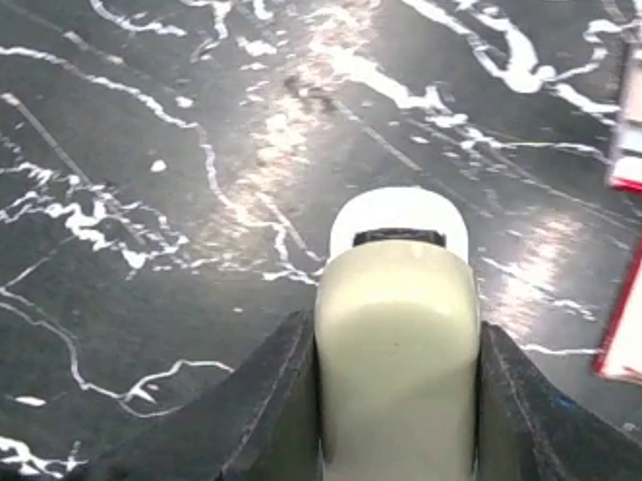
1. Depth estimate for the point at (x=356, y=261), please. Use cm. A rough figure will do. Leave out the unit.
13
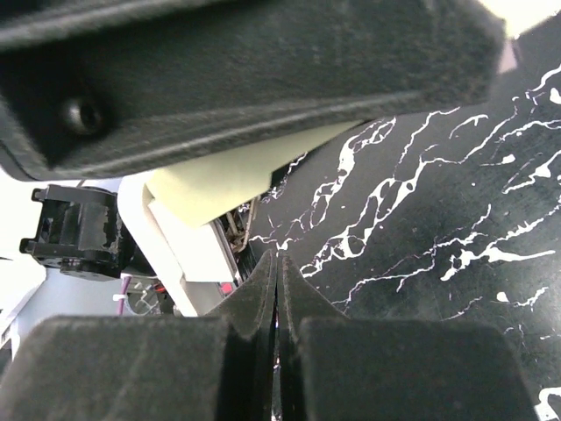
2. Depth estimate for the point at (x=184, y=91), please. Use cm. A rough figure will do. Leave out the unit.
6
